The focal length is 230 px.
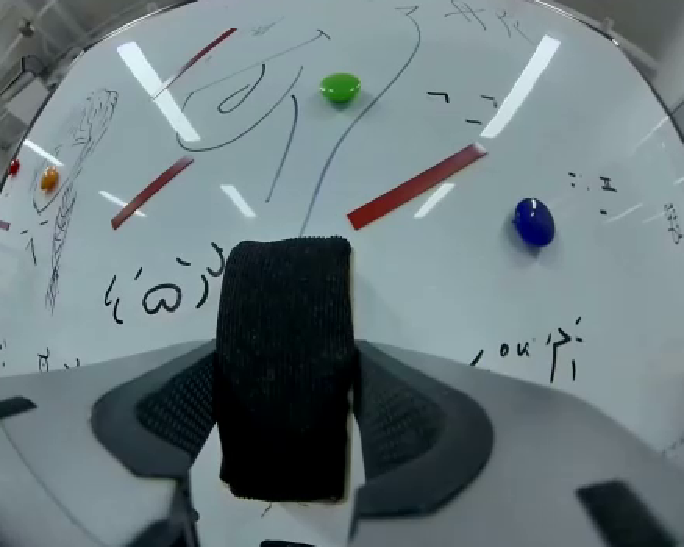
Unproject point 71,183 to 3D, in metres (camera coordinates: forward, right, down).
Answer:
(0.122, -0.256, -0.074)

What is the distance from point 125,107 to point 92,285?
0.189 m

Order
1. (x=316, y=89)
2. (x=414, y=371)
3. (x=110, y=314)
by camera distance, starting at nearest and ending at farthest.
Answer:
(x=414, y=371), (x=110, y=314), (x=316, y=89)

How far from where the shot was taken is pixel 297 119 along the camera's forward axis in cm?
13.6

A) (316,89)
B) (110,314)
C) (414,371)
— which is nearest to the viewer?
(414,371)

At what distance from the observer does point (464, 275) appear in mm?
124

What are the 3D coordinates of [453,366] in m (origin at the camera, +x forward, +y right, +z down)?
(0.088, 0.042, 0.036)

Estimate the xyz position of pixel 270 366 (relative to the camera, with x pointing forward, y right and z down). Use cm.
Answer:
(9.5, -2.8, 4.0)

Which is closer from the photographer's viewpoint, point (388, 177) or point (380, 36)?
point (388, 177)

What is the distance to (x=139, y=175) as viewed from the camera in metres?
0.126

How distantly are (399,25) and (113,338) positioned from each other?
363 millimetres

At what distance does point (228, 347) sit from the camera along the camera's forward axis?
0.314 feet

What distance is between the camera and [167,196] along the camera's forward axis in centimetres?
12.4

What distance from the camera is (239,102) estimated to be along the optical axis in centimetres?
13.8

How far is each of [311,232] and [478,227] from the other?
0.094 meters

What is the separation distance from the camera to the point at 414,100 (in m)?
0.142

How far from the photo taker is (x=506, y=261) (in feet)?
0.412

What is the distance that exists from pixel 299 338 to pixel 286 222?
62mm

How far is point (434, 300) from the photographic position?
0.398ft

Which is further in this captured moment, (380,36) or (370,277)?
(380,36)

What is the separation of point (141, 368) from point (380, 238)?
12.0 cm

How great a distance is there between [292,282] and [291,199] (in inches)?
2.10
